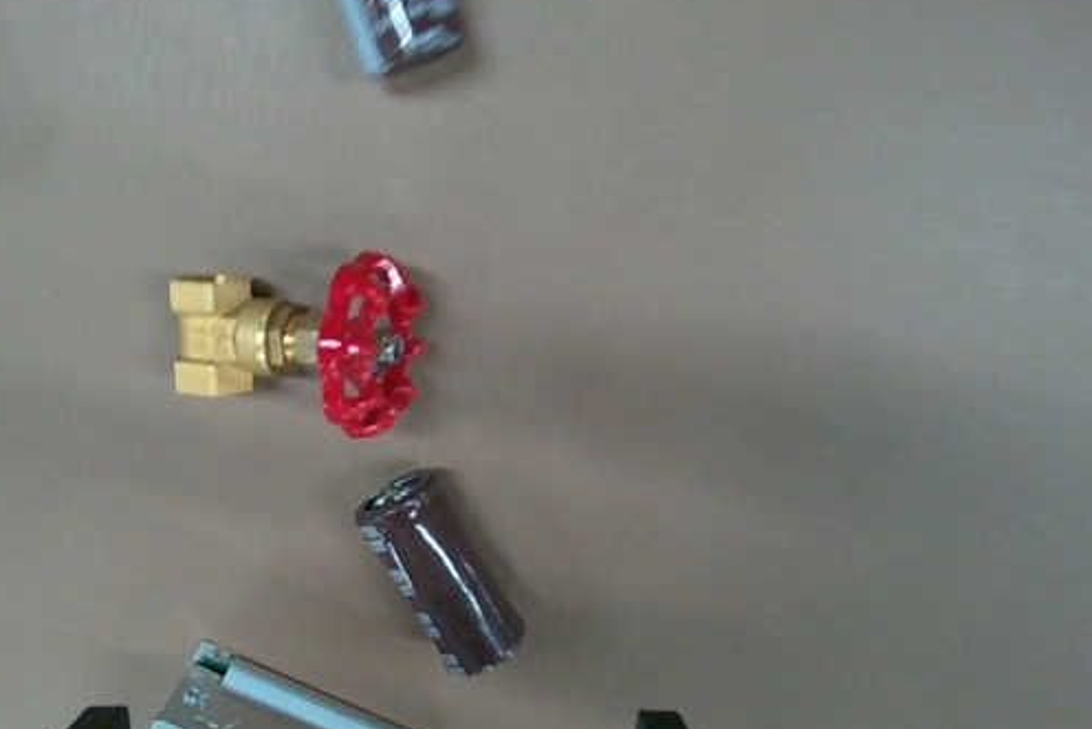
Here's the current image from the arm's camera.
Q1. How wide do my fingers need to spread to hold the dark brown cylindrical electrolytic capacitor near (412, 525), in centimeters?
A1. 2.6cm, roughly.

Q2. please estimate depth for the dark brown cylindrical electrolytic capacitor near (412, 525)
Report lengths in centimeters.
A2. 25.5cm, roughly.

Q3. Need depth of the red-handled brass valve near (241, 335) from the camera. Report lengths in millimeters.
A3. I'd estimate 246mm.

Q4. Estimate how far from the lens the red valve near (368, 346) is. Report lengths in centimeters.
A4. Depth: 22.6cm.

